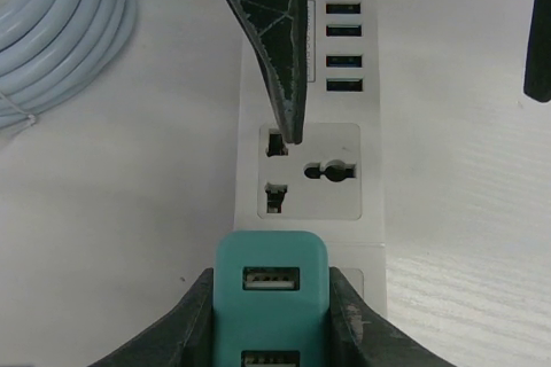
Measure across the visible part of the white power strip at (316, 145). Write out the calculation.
Real span ≈ 4.8 cm
Edge pixels: (237, 148), (380, 143)
Apparent span = √((380 − 237)² + (148 − 143)²) = 143 px
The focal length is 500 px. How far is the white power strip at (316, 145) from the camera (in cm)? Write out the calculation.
Distance = focal length × real span / apparent span = 500 × 4.8 / 143 = 16.8 cm
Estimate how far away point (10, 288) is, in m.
0.191
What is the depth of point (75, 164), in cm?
20.7
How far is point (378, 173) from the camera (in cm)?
16.3
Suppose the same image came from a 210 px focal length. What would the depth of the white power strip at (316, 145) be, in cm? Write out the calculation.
Distance = focal length × real span / apparent span = 210 × 4.8 / 143 = 7.0 cm
